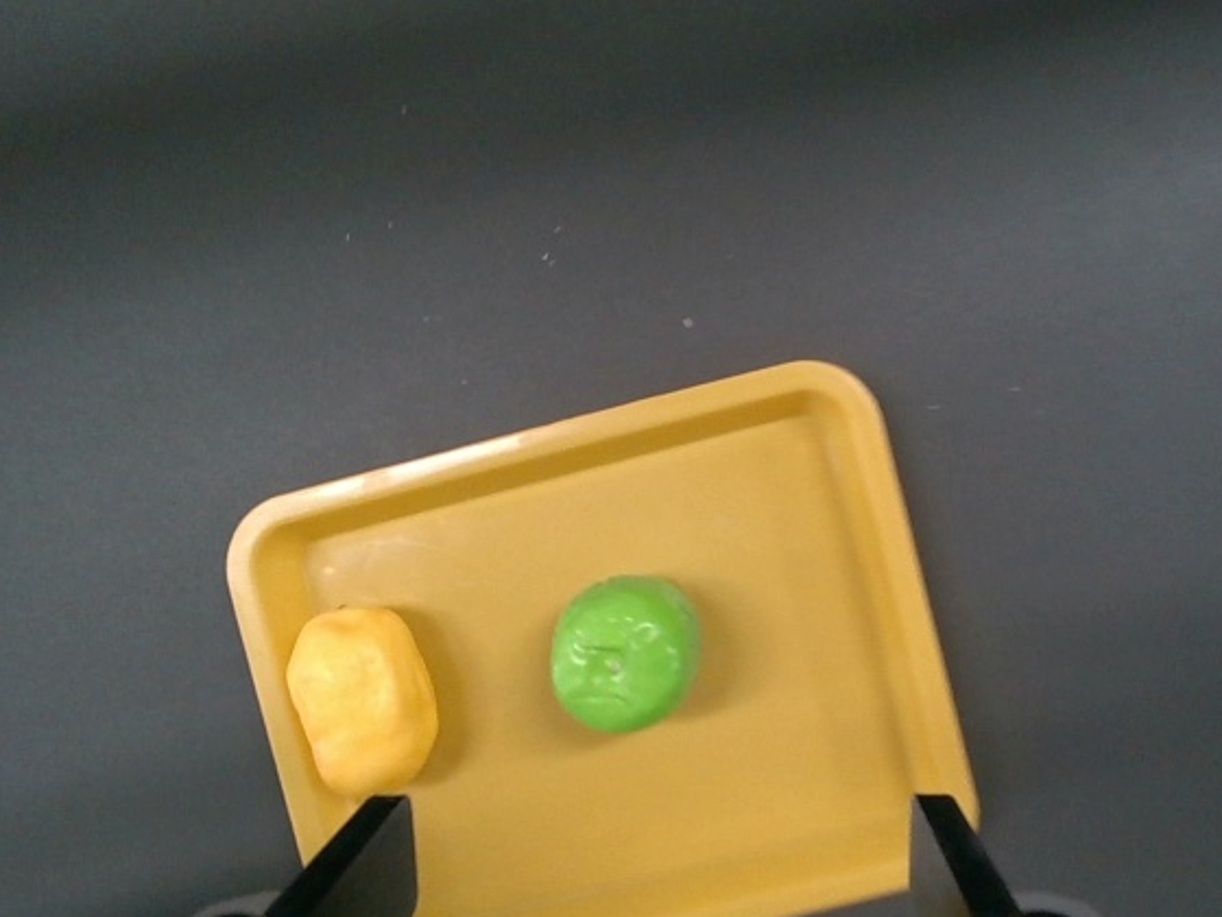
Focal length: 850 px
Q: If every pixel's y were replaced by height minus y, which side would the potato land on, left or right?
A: Left.
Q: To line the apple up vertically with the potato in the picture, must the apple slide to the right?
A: No.
